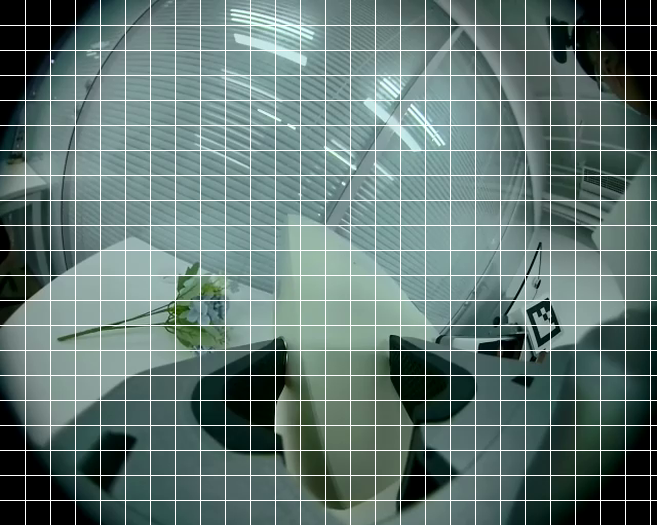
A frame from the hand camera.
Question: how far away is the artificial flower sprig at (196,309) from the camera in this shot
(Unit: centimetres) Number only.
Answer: 17.5

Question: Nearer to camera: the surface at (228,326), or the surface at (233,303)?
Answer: surface at (228,326)

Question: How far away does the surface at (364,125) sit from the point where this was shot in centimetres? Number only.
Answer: 33.2

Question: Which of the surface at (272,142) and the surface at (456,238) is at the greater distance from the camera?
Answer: surface at (456,238)

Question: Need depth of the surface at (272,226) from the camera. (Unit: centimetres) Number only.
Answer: 38.6

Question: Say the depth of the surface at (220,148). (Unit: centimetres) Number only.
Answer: 26.9

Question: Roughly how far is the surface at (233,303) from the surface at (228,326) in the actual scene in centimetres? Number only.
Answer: 6.8

